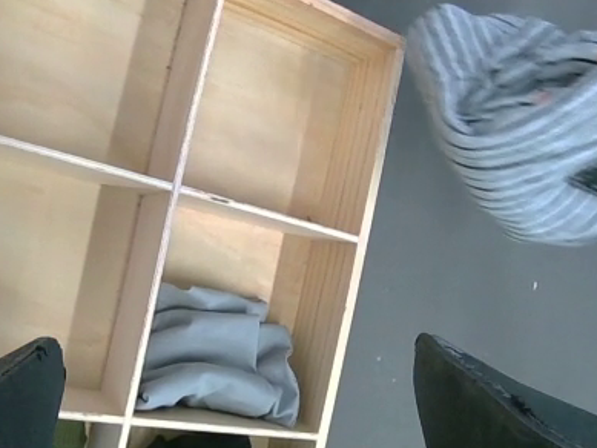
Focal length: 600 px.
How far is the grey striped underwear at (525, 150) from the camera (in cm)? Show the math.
True size ≈ 9.0 cm
Edges: (512, 237), (546, 23)
Apparent size = sqrt((546 - 512)^2 + (237 - 23)^2) = 217 px
Depth = focal length * true size / apparent size = 600 * 9.0 / 217 = 24.9 cm
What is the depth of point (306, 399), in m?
0.33
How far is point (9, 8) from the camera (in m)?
0.28
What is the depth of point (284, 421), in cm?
31.8
